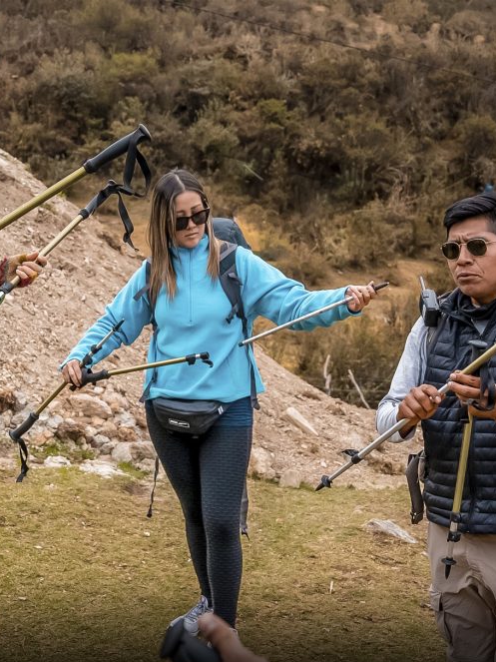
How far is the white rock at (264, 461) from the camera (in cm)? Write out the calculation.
Edges: (262, 447), (262, 478)
Actual span ≈ 24.9 cm
Span in pixels = 478 - 447 = 31 px
Focal length ≈ 1000 px
Depth = focal length × actual span / span in pixels = 1000 × 24.9 / 31 = 803.2 cm
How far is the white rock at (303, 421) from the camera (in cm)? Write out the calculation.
Edges: (286, 408), (315, 436)
Actual span ≈ 37.2 cm
Span in pixels = √((315 - 286)² + (436 - 408)²) = 40 px
Depth = focal length × actual span / span in pixels = 1000 × 37.2 / 40 = 930.0 cm
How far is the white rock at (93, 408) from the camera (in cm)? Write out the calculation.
Edges: (69, 402), (111, 409)
Actual span ≈ 34.3 cm
Span in pixels = √((111 - 69)² + (409 - 402)²) = 43 px
Depth = focal length × actual span / span in pixels = 1000 × 34.3 / 43 = 797.7 cm
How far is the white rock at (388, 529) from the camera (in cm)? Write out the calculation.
Edges: (366, 523), (417, 541)
Actual span ≈ 36.0 cm
Span in pixels = √((417 - 366)² + (541 - 523)²) = 54 px
Depth = focal length × actual span / span in pixels = 1000 × 36.0 / 54 = 666.7 cm
